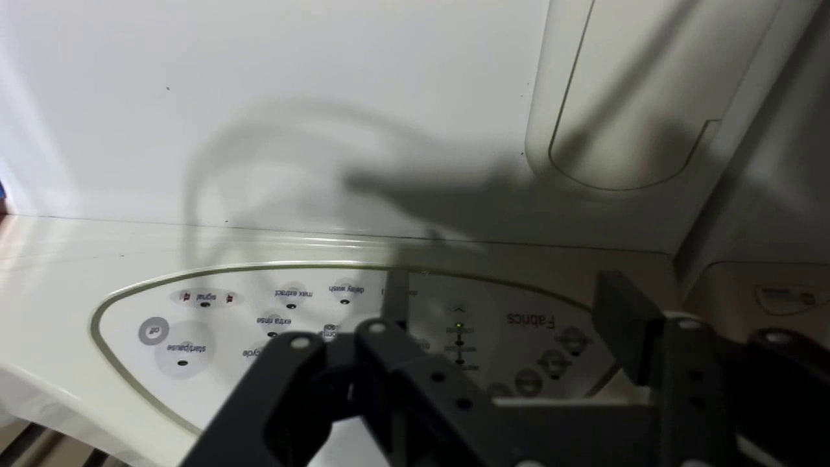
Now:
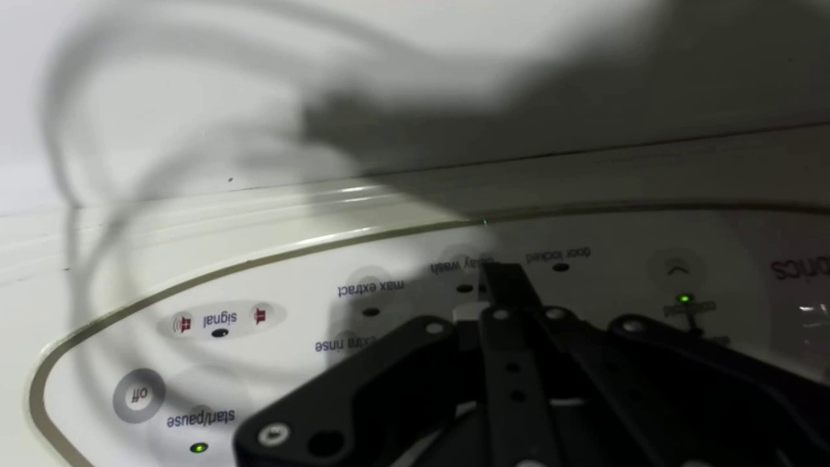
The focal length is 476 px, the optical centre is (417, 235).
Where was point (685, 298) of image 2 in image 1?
[458, 325]
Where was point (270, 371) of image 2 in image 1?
[229, 329]
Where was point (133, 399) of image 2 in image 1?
[150, 332]
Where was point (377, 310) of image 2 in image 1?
[295, 305]
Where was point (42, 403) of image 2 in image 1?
[98, 326]
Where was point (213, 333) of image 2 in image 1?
[201, 304]
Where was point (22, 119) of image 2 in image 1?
[123, 171]
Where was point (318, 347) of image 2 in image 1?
[258, 321]
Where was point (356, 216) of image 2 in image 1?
[294, 253]
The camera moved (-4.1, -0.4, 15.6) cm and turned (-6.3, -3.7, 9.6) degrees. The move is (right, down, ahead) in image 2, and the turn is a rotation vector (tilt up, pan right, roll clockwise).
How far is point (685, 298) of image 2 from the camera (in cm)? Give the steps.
In image 1: (458, 325)
Lens distortion: small
Corrected for the turn = (458, 325) rotated by (6.3, 3.7, -9.6) degrees = (498, 262)
Parallax in x = 498 − 685 = -187 px
Pixels from centre = 498 − 417 = 81 px
Depth = (focal length × move right − pixels from centre × move ahead) / parallax = (476 × (-4.1) − 81 × 15.6) / (-187) = (-1951.6 − 1263.6) / (-187) = -3215.2 / (-187) = 17.2 cm
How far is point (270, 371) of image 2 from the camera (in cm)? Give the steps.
In image 1: (229, 329)
Lens distortion: small
Corrected for the turn = (229, 329) rotated by (6.3, 3.7, -9.6) degrees = (280, 300)
Parallax in y = 300 − 371 = -71 px
Pixels from centre = 300 − 235 = 65 px
Depth = (focal length × move down − pixels from centre × move ahead) / parallax = (476 × (-0.4) − 65 × 15.6) / (-71) = (-190.4 − 1014) / (-71) = -1204.4 / (-71) = 17.0 cm
